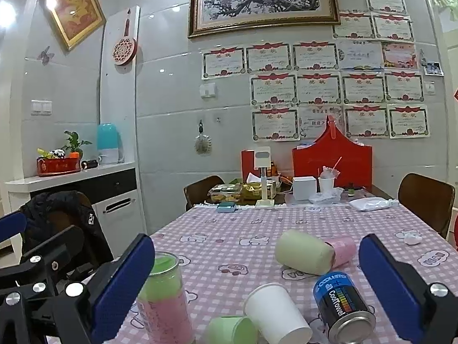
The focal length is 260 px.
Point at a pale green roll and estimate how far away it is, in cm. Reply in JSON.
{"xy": [302, 251], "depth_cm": 47.3}
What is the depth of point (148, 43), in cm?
160.0
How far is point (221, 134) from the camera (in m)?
1.566
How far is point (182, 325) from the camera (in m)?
0.276
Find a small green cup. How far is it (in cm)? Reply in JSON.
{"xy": [230, 335], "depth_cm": 24.9}
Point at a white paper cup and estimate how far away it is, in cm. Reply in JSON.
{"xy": [269, 305], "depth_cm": 30.4}
